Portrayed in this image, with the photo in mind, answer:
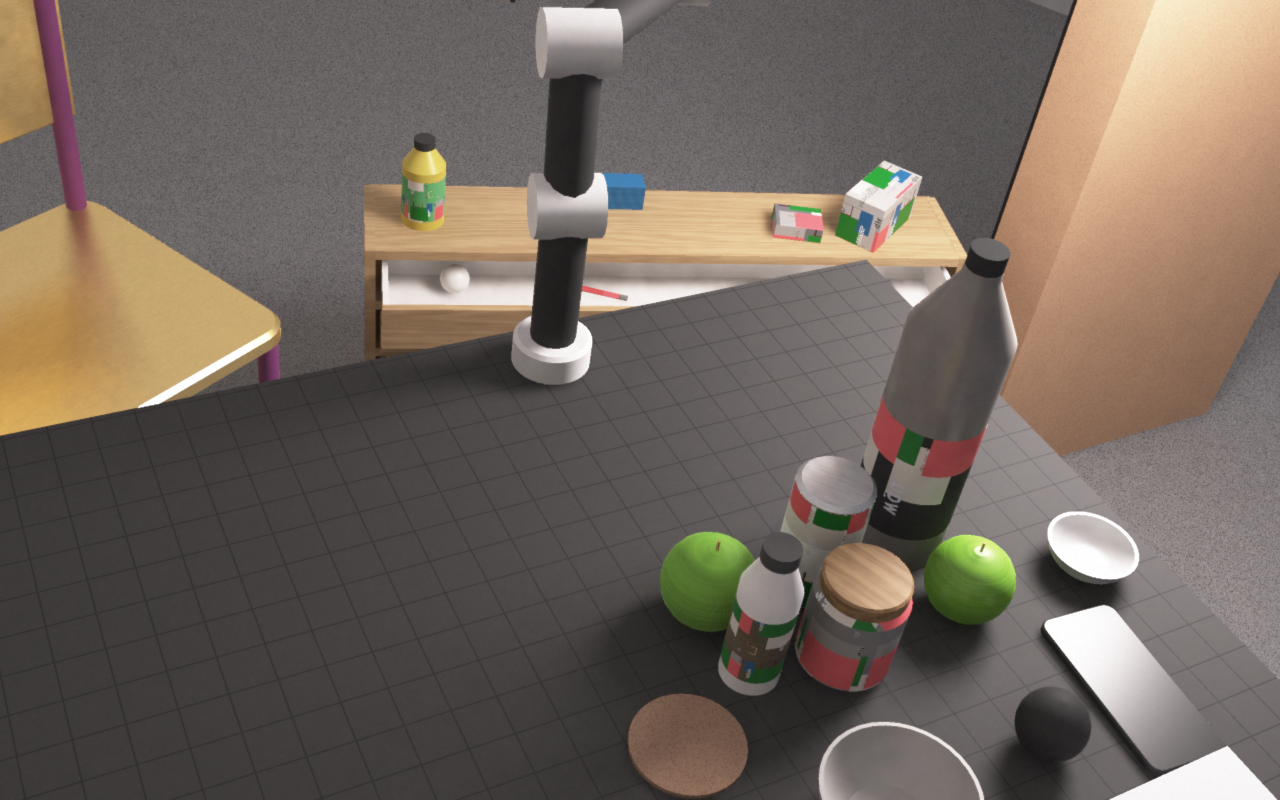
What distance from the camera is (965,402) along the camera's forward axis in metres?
1.08

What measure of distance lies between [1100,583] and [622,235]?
1.04 metres

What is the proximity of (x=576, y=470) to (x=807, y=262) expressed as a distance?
0.93 m

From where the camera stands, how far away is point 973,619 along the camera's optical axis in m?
1.14

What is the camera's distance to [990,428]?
137.3 cm

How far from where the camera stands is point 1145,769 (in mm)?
1078

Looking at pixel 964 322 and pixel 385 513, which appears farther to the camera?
pixel 385 513

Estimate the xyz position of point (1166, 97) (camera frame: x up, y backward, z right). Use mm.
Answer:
(433, -1987, 754)

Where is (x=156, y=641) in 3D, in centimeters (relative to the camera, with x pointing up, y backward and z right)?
(-18.4, -105.6, -36.8)

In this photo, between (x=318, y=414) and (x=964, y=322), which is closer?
(x=964, y=322)

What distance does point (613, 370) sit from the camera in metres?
1.37

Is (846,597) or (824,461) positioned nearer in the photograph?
(846,597)

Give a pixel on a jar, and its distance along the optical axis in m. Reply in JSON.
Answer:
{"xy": [854, 617], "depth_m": 1.045}

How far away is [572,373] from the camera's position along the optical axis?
133.4 centimetres

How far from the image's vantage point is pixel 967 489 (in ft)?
4.27

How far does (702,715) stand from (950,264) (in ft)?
4.07

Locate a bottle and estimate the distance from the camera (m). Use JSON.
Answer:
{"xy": [763, 617], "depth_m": 1.028}

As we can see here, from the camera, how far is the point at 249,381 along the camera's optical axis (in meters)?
2.40

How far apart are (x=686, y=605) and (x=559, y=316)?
0.34 metres
